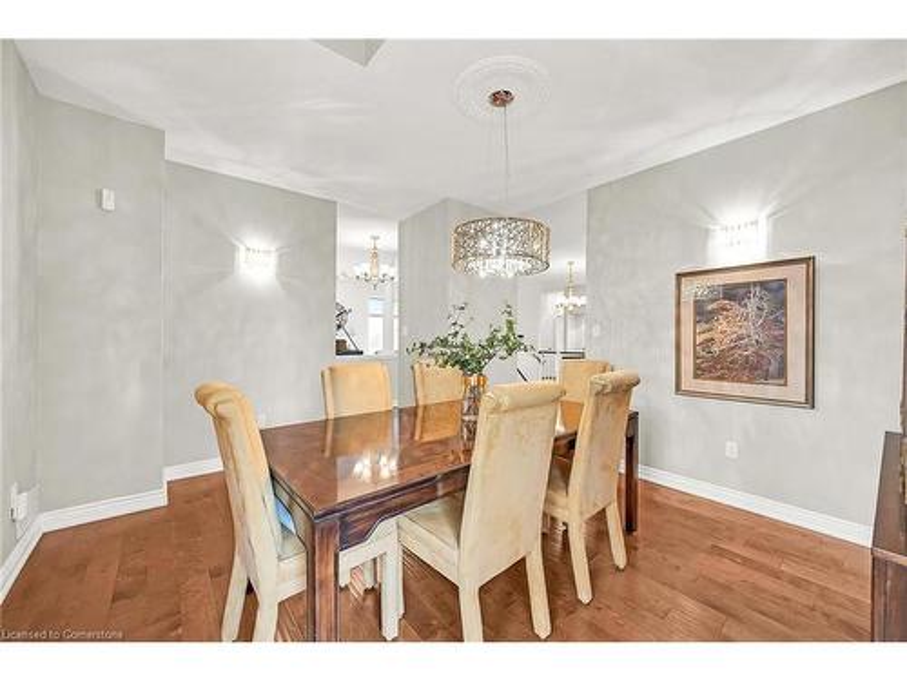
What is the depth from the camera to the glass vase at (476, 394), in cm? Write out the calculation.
Edges: (476, 373), (473, 419)
Physical size parallel to the image plane ≈ 23.7 cm
Size in the image = √((476 - 473)² + (419 - 373)²) = 46 px
Focal length ≈ 390 px
Distance = focal length × physical size / size in the image = 390 × 23.7 / 46 = 200.9 cm
